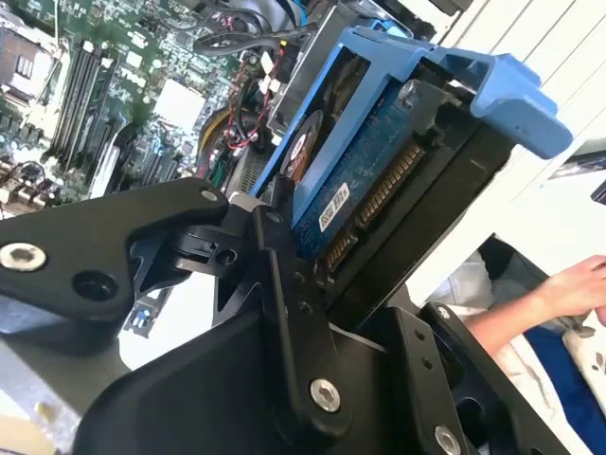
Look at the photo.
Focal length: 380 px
Q: Which one is closer to the lens, the surface at (419, 249) or the surface at (431, 413), in this image?
A: the surface at (431, 413)
Q: nearer the camera? the surface at (87, 270) or the surface at (530, 25)
A: the surface at (87, 270)
Q: ok so the surface at (357, 395) and the surface at (153, 56), which one is further away from the camera in this shot
A: the surface at (153, 56)
